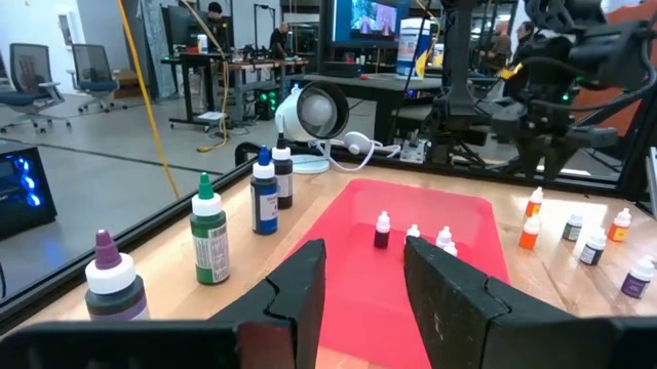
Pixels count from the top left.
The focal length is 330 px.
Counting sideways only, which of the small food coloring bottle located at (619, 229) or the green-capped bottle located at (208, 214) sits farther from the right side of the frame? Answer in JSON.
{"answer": "the green-capped bottle"}
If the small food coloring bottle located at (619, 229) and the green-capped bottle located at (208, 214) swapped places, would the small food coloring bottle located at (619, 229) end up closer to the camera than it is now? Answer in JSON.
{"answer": "yes"}
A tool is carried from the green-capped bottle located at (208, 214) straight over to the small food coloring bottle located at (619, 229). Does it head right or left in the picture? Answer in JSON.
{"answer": "right"}
